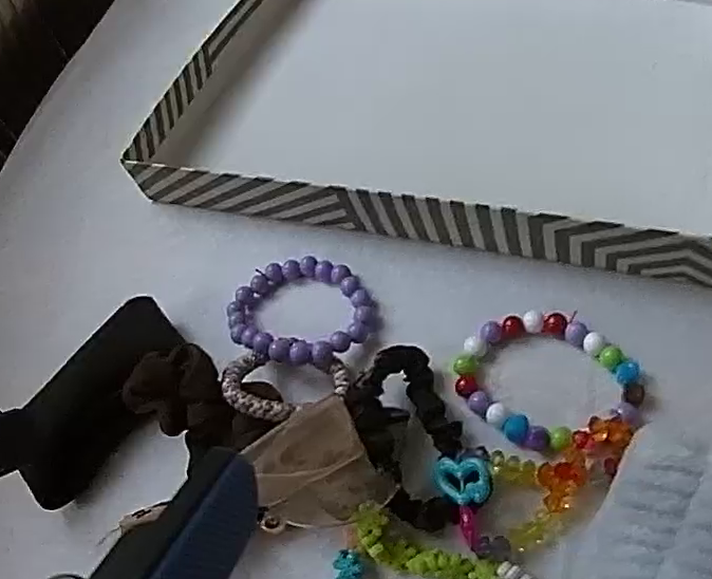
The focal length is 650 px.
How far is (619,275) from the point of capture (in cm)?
26.5

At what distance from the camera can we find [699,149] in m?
0.287

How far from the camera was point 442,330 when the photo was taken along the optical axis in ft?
0.909

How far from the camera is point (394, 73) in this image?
0.376m

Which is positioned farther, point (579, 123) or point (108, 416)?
point (579, 123)

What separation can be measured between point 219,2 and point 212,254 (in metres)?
0.262

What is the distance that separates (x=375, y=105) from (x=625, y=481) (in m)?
0.255

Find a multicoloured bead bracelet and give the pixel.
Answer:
(550, 377)

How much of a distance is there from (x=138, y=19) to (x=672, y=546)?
0.548m

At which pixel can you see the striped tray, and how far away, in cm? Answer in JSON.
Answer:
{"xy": [439, 208], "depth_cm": 27.2}

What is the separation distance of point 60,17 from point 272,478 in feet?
1.927

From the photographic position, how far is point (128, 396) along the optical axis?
260 millimetres

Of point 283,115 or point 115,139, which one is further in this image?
point 115,139

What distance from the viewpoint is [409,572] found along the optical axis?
0.226 m

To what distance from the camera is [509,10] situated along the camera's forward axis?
1.254 ft

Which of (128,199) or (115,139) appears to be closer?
(128,199)

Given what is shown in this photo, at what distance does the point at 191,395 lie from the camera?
256 millimetres

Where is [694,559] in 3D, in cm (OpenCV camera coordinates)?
(10.0, 8.5, 16.6)

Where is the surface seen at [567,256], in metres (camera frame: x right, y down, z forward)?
(0.091, -0.014, 0.268)
